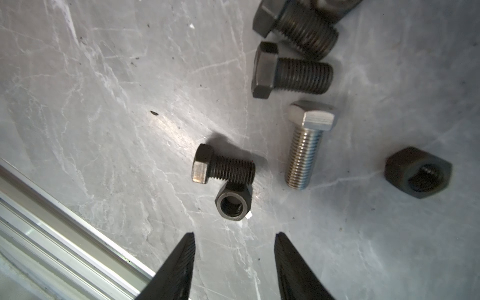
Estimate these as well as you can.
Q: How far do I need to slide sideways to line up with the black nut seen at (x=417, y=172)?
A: Right: 10.5 cm
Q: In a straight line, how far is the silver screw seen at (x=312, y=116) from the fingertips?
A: Approximately 7.6 cm
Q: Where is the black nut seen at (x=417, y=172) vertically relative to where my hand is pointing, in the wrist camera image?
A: Up: 3.2 cm
